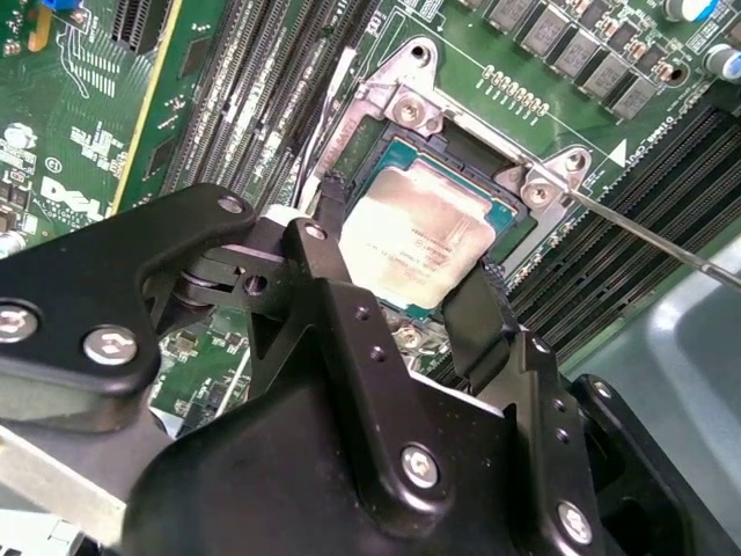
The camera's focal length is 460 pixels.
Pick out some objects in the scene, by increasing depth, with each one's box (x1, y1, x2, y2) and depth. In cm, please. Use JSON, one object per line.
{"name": "metal lever rod", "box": [568, 189, 741, 292], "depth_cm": 9.0}
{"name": "metal CPU socket bracket", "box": [301, 37, 590, 211], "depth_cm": 12.3}
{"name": "green motherboard", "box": [0, 0, 741, 434], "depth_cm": 13.7}

